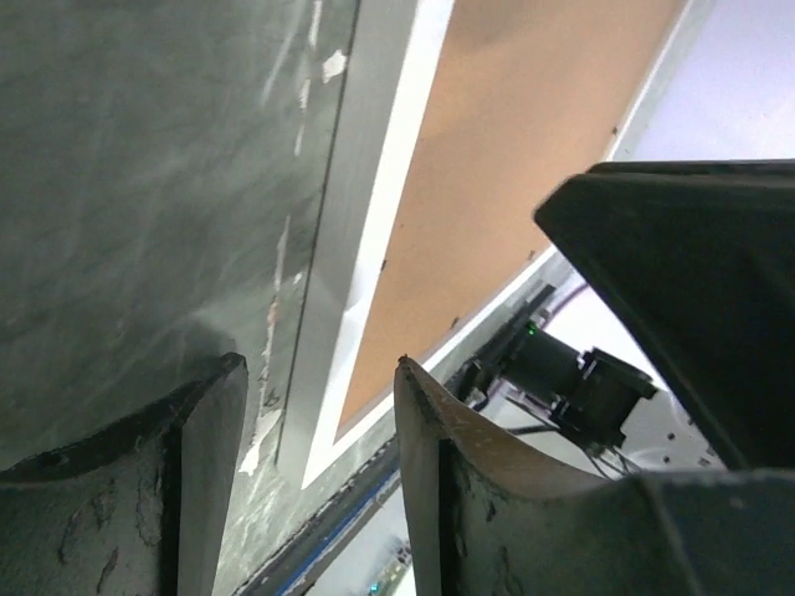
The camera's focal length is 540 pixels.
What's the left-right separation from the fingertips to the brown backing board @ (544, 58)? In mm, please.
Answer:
That's 89 millimetres to the right.
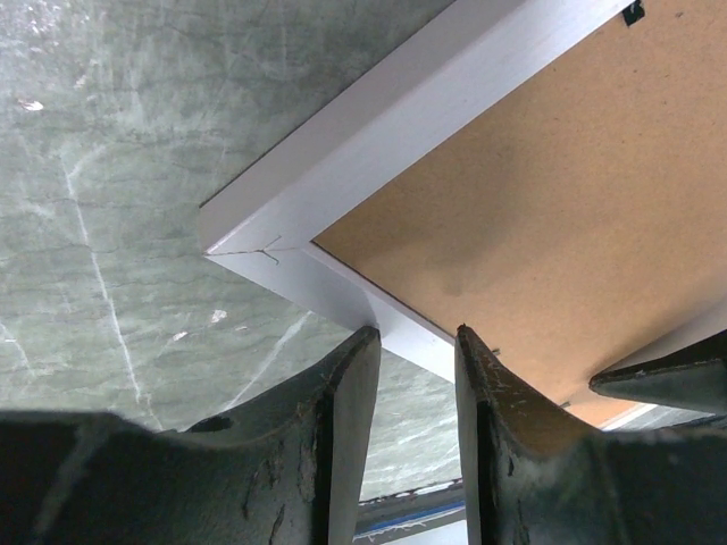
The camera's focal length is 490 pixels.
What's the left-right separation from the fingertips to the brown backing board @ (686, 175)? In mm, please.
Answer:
That's 88 millimetres to the right.
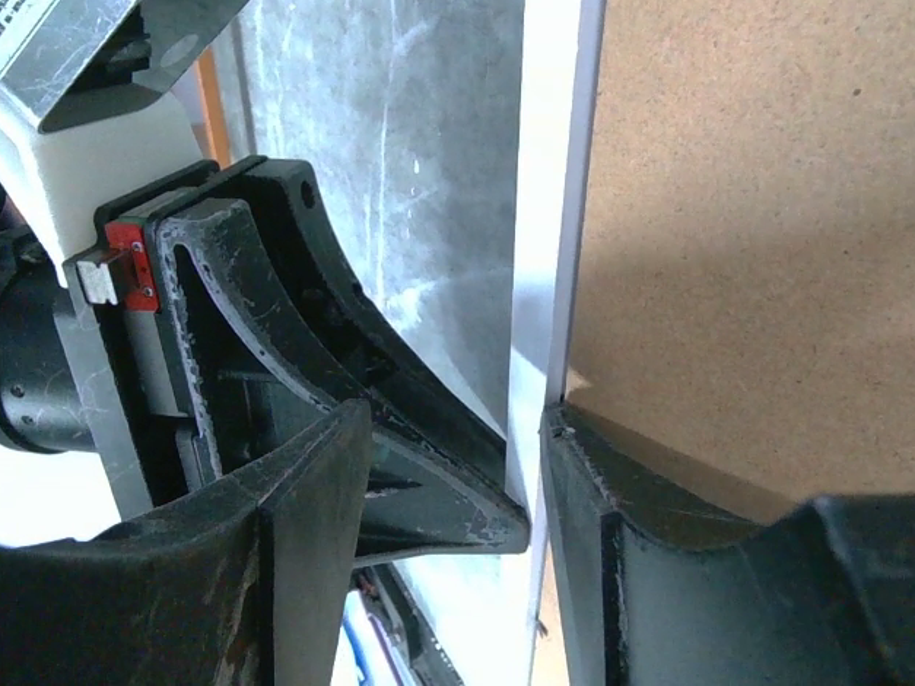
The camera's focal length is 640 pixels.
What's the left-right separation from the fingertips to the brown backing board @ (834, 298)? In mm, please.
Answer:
That's 53 millimetres to the right.
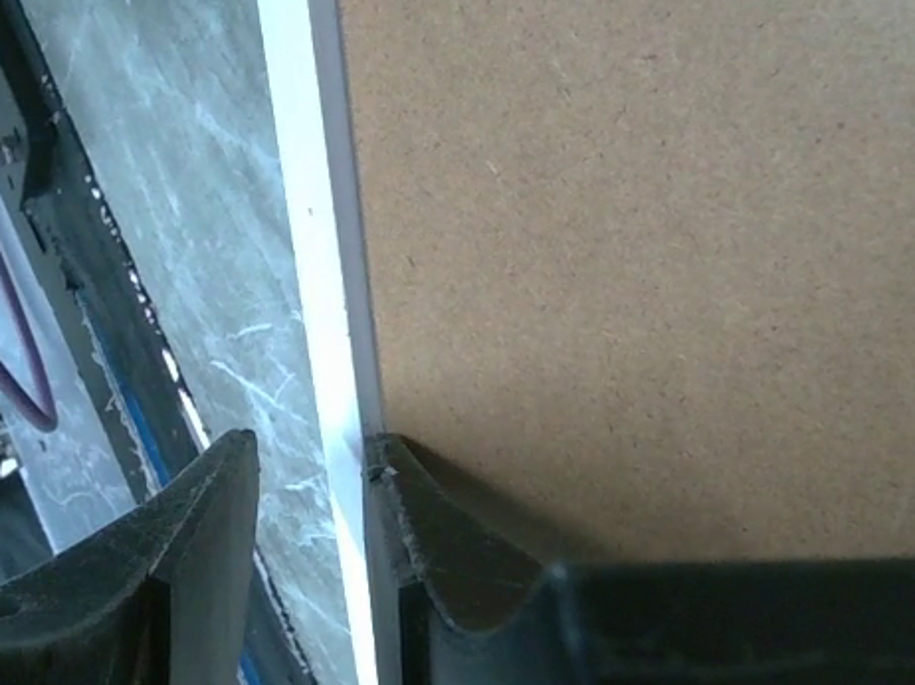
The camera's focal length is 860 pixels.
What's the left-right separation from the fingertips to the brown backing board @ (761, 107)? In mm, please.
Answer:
That's 43 millimetres to the right.
